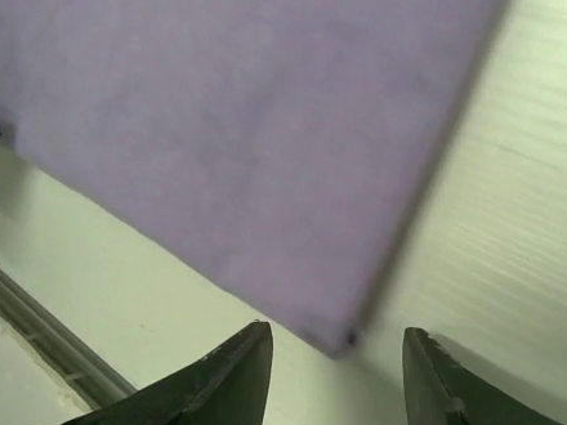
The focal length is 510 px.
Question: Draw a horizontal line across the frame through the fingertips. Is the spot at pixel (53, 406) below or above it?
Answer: below

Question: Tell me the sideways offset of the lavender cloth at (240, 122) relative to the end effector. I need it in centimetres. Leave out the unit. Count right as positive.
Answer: -3.8

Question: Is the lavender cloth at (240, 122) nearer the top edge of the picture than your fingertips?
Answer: yes

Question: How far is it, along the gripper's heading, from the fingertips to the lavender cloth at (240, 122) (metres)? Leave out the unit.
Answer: 0.085

